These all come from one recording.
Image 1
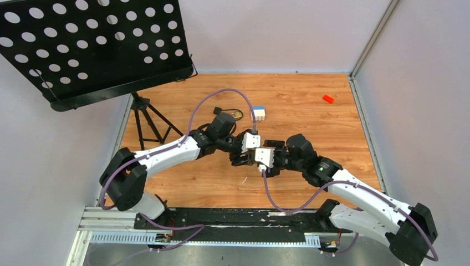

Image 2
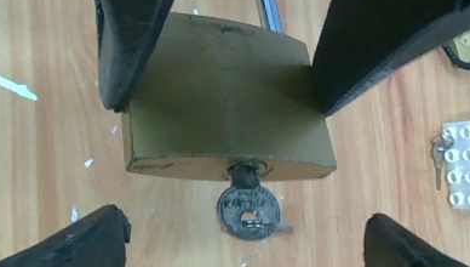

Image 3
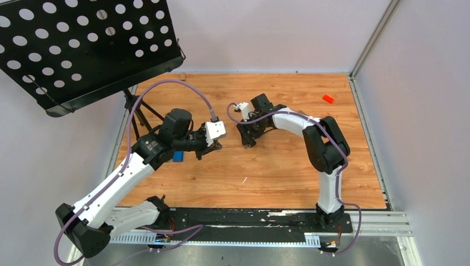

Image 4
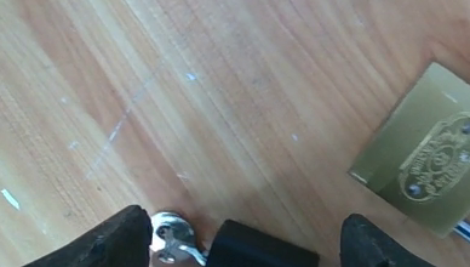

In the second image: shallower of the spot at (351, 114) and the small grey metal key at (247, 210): The small grey metal key at (247, 210).
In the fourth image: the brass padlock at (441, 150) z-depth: 13.4 centimeters.
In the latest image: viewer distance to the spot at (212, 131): 15.7 centimeters.
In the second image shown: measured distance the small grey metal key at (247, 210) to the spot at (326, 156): 3.2 centimeters.
